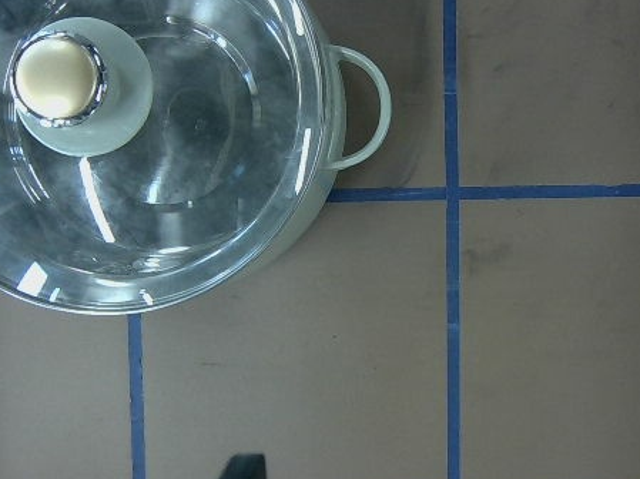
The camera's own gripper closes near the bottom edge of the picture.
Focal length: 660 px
How much reach is still needed along the approach axis to get level with the lid at 89,191? Use metres. Leave out the unit.

0.275

Q: Based on the wrist camera image, which vertical direction must the end effector shift to point directly at the lid at 89,191?

up

does the gripper need to shift left to line up with the lid at 89,191

yes

